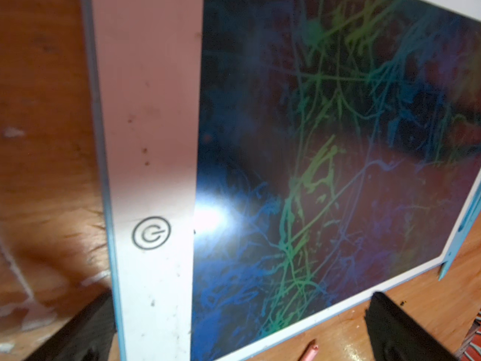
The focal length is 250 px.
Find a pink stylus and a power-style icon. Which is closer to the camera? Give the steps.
Pink stylus: pixel (311, 350), depth ~ 17.9 cm
Power-style icon: pixel (153, 229), depth ~ 8.9 cm
Comparison: 8.9 < 17.9
Closer: power-style icon
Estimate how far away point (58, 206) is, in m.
0.073
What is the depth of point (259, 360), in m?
0.157
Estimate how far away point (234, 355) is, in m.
0.138
